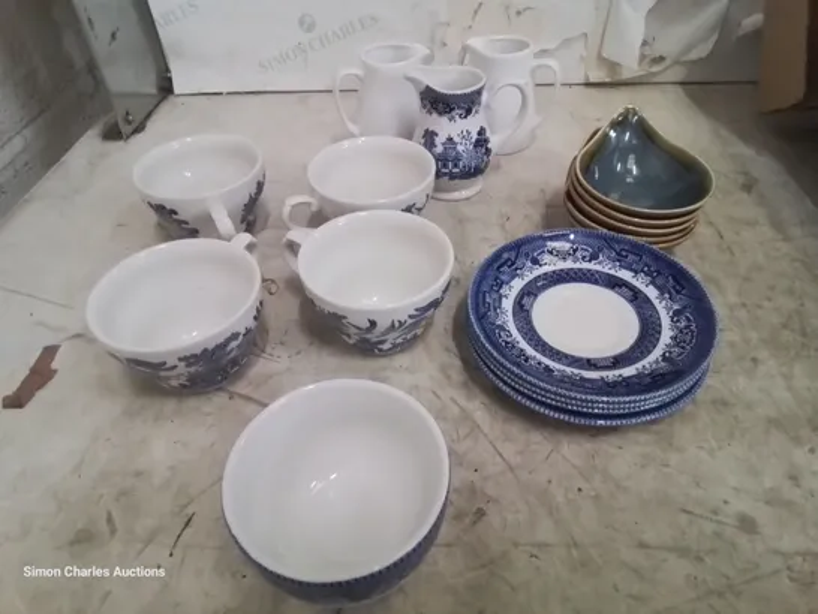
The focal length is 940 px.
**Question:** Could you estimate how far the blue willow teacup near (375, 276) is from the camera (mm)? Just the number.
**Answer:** 613

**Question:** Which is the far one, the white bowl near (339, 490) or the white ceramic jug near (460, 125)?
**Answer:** white ceramic jug

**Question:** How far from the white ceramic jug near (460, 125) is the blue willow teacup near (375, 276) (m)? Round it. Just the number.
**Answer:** 0.14

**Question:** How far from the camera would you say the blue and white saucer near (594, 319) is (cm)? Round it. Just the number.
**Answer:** 59

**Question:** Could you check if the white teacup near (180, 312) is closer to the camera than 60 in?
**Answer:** Yes

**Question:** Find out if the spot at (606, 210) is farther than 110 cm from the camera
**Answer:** No

